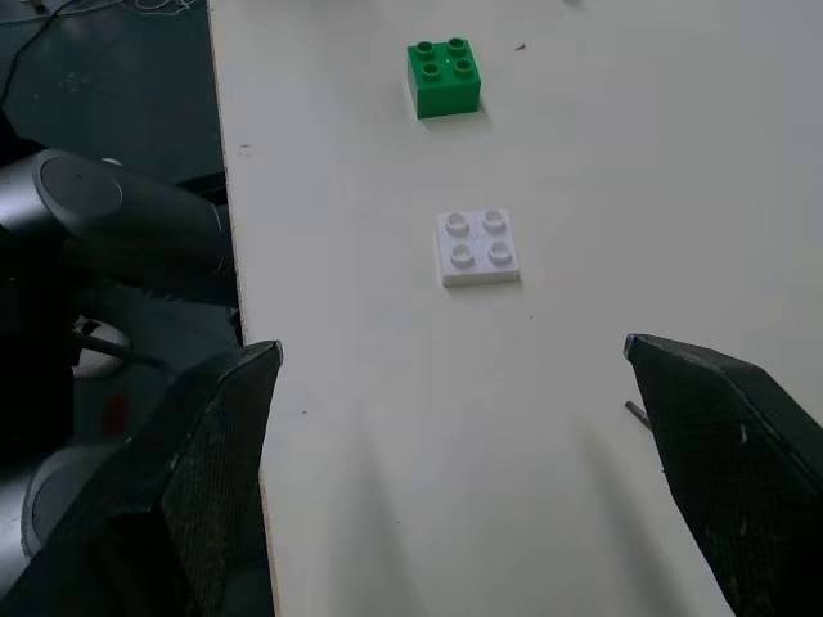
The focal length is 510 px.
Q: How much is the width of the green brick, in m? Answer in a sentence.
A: That'd be about 0.034 m.
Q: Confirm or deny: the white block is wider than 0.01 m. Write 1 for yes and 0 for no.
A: 1
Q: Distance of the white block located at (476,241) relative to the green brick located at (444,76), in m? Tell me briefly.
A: About 0.089 m, straight-line.
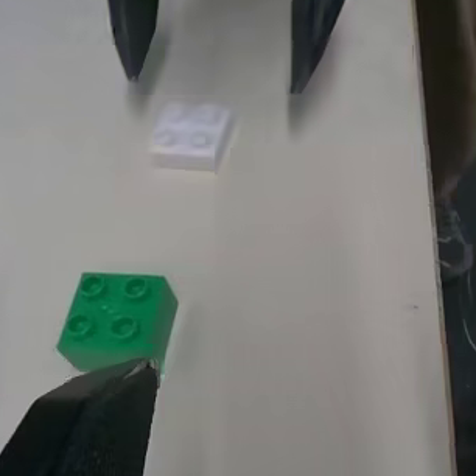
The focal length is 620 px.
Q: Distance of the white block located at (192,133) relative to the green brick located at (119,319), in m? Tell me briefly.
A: About 0.100 m, straight-line.
